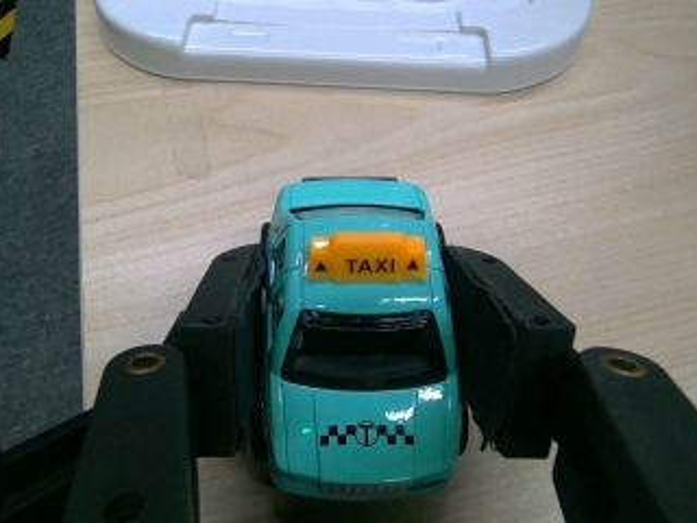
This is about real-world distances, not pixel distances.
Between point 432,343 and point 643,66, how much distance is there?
143 mm

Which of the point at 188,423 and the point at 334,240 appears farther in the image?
the point at 334,240

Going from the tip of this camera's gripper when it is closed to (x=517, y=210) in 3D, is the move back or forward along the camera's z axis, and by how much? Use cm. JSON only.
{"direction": "forward", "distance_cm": 2.0}

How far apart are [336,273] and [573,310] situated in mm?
69

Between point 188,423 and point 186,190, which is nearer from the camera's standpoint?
point 188,423

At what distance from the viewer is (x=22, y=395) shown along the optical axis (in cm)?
67.2

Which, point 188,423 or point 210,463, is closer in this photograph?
point 188,423

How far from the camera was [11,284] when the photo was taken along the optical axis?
752mm

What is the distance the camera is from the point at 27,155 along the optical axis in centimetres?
88.1

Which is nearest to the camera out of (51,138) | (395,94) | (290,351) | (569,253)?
(290,351)

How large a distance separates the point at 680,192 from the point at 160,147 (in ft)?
0.49

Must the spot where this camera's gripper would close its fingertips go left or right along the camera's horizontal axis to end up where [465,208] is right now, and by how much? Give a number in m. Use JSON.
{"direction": "right", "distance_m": 0.030}

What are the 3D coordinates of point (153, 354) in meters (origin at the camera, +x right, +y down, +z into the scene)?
(-0.028, 0.013, 0.066)

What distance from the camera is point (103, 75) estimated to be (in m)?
0.15

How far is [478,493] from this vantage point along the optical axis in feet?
0.32

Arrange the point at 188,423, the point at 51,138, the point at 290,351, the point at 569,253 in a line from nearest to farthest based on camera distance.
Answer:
1. the point at 188,423
2. the point at 290,351
3. the point at 569,253
4. the point at 51,138

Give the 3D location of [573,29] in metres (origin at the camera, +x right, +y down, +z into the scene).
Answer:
(0.070, -0.073, 0.153)

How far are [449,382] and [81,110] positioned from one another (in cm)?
13.5

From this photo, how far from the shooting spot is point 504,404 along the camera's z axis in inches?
2.87

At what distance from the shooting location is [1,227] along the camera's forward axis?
2.626 ft

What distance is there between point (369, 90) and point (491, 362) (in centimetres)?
10.4

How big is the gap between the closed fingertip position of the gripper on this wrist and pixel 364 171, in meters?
0.04

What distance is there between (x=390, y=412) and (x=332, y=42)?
11.7 centimetres

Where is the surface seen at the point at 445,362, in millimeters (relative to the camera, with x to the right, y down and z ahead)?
(16, 17, 79)

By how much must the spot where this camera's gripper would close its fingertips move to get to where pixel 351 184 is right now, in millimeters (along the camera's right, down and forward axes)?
(-1, -22, -18)

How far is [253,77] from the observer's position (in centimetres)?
14.8

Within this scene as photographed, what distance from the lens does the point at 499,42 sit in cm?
14.7
